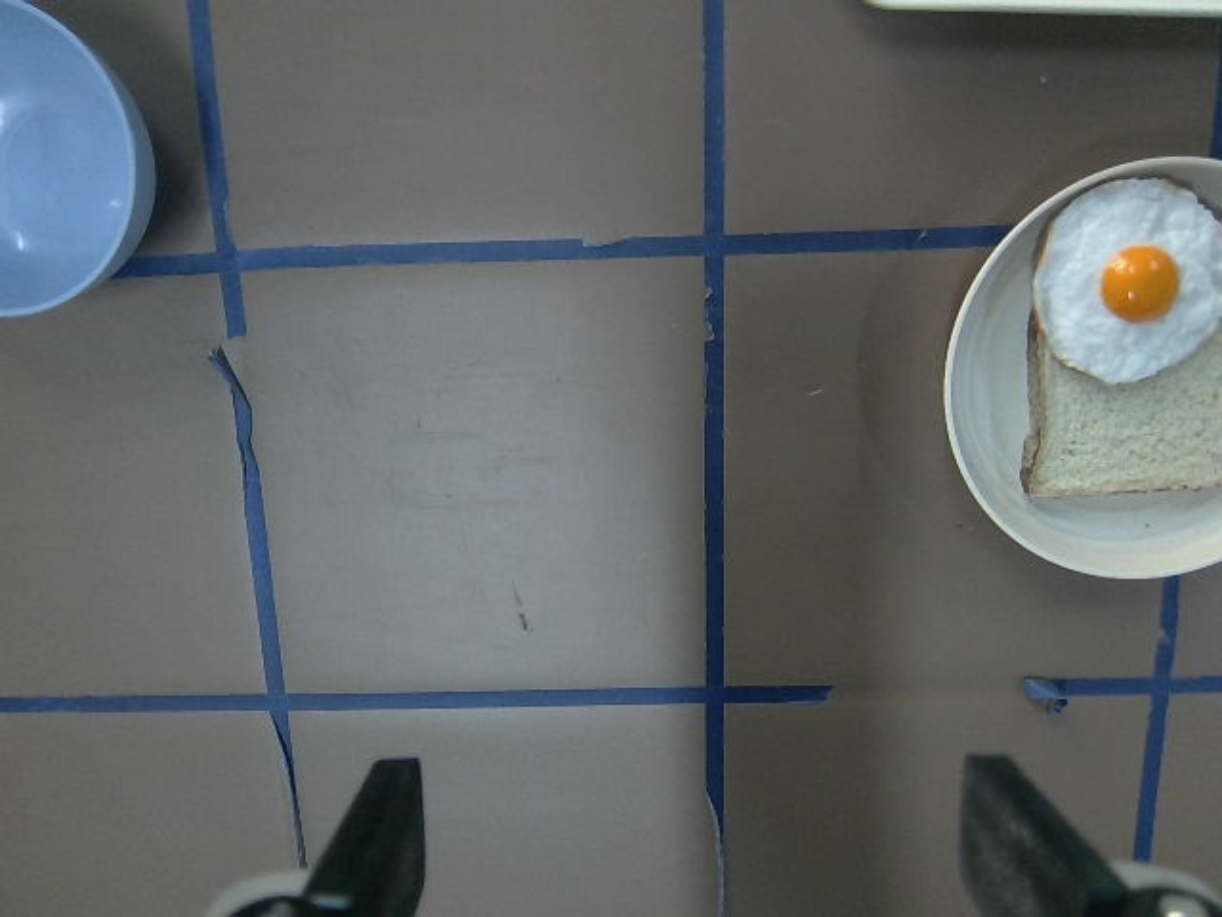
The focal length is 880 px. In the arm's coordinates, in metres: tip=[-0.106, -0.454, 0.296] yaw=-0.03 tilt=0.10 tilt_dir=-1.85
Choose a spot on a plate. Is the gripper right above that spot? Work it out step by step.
Plate: at (1127, 535)
Spot straight below the gripper: (655, 451)
Gap right in the image ≈ 0.243 m
Gap up in the image ≈ -0.044 m
Image right, in the arm's axes = (cos(yaw), sin(yaw)) = (cos(-0.03), sin(-0.03)) = (1.000, -0.030)
Image up, in the arm's axes = (-sin(yaw), cos(yaw)) = (0.030, 1.000)
Move = gap right × image right + gap up × image up = 0.243 × (1.000, -0.030) + (-0.044) × (0.030, 1.000) = (0.242, -0.051) m
New position = tip + move = (-0.106, -0.454) + (0.242, -0.051) = (0.136, -0.505) m
Length of the move = √(0.242² + (-0.051)²) = 0.247 m
Lined up (within 0.02 m)? 0.247 ≥ 0.02, so no
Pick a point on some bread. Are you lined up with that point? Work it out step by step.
Bread: at (1148, 434)
Spot straight below the gripper: (655, 451)
Gap right in the image ≈ 0.243 m
Gap up in the image ≈ 0.011 m
Image right, in the arm's axes = (cos(yaw), sin(yaw)) = (cos(-0.03), sin(-0.03)) = (1.000, -0.030)
Image up, in the arm's axes = (-sin(yaw), cos(yaw)) = (0.030, 1.000)
Move = gap right × image right + gap up × image up = 0.243 × (1.000, -0.030) + 0.011 × (0.030, 1.000) = (0.243, 0.004) m
New position = tip + move = (-0.106, -0.454) + (0.243, 0.004) = (0.137, -0.450) m
Length of the move = √(0.243² + 0.004²) = 0.243 m
Lined up (within 0.02 m)? 0.243 ≥ 0.02, so no
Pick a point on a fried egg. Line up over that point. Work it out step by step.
Fried egg: at (1127, 287)
Spot straight below the gripper: (655, 451)
Gap right in the image ≈ 0.216 m
Gap up in the image ≈ 0.083 m
Image right, in the arm's axes = (cos(yaw), sin(yaw)) = (cos(-0.03), sin(-0.03)) = (1.000, -0.030)
Image up, in the arm's axes = (-sin(yaw), cos(yaw)) = (0.030, 1.000)
Move = gap right × image right + gap up × image up = 0.216 × (1.000, -0.030) + 0.083 × (0.030, 1.000) = (0.218, 0.077) m
New position = tip + move = (-0.106, -0.454) + (0.218, 0.077) = (0.112, -0.377) m
Length of the move = √(0.218² + 0.077²) = 0.231 m
Already lined up (within 0.02 m)? 0.231 ≥ 0.02, so no
